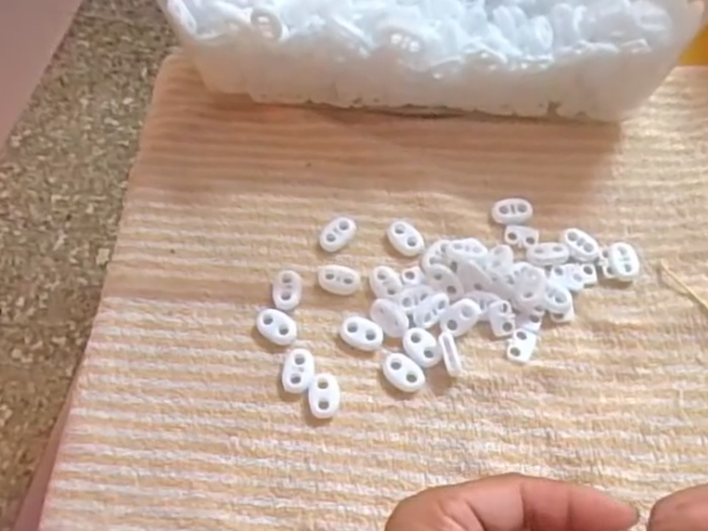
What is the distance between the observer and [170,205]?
0.400m

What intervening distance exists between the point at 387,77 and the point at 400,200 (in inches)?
2.70

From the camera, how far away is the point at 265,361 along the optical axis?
0.352 metres

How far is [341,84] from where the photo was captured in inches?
15.23

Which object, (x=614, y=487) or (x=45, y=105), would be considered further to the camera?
(x=45, y=105)

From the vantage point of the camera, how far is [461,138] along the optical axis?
1.349 feet

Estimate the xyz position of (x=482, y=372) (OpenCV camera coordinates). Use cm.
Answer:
(6.5, 5.4, 34.5)

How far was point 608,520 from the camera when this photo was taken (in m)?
0.257

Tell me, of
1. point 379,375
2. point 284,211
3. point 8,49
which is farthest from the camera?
point 8,49

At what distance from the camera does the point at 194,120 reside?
42.5 cm

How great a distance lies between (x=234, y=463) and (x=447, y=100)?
22.7 cm

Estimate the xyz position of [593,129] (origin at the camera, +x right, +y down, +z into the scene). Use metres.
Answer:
(0.143, -0.081, 0.412)

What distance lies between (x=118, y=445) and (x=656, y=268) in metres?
0.291

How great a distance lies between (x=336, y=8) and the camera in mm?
369

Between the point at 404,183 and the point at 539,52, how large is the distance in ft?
0.333

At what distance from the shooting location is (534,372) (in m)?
0.344

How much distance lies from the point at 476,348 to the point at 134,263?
19.0cm

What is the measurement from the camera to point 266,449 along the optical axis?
1.091 feet

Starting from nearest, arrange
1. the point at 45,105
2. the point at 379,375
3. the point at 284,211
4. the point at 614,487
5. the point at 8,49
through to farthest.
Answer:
the point at 614,487 → the point at 379,375 → the point at 284,211 → the point at 45,105 → the point at 8,49

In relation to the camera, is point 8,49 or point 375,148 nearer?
point 375,148

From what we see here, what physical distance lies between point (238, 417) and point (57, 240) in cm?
74.8

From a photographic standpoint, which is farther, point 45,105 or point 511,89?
point 45,105

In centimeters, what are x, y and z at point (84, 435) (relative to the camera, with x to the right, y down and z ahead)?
(-13.0, 8.3, 33.7)
